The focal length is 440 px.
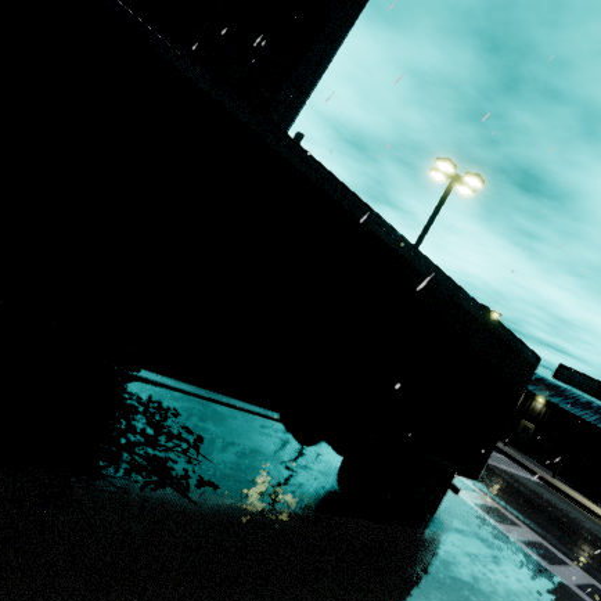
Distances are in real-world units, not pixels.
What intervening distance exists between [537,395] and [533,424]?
6.82 m

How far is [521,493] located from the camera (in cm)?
1972

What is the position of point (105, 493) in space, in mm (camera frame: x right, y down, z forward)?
(-1886, 1850, 4603)

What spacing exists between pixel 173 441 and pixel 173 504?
1.42 m

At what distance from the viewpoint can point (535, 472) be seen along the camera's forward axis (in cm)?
3005

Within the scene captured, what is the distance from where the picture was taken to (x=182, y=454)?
6165mm

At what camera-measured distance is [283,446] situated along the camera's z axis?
28.3 feet

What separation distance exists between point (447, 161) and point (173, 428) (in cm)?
1472

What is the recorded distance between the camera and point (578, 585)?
1114cm

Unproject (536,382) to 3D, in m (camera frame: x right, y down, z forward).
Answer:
(25.23, 8.58, 47.65)

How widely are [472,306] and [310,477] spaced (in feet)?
13.2

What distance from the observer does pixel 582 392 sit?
49495mm

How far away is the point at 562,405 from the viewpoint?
4323 cm

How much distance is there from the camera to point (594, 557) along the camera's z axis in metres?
15.5

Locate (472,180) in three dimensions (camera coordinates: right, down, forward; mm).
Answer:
(6925, -4840, 17150)

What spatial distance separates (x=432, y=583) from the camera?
268 inches
